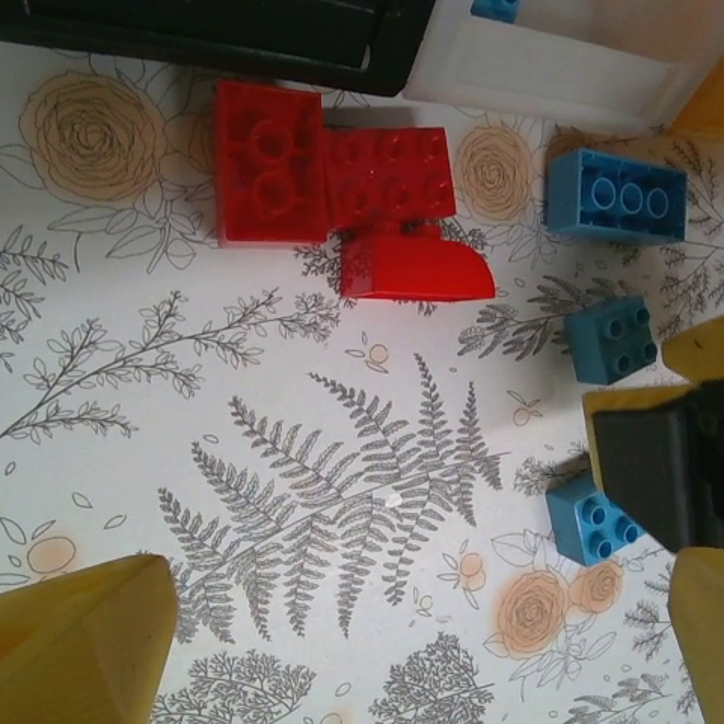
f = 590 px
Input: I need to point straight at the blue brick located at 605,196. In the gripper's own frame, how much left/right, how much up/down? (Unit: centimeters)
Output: 8.0 to the right, 2.7 up
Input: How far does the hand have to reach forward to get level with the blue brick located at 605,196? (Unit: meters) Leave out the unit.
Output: 0.185
